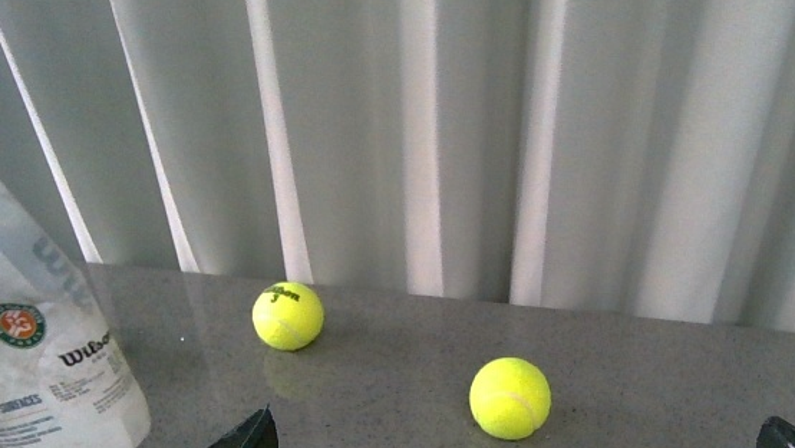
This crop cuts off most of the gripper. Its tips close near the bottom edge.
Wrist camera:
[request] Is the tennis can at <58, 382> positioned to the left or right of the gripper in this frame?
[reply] Left, no doubt.
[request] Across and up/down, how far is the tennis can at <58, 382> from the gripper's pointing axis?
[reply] Move 0.238 m left and 0.132 m down.
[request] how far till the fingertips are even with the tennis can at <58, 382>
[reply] Roughly 0.180 m.
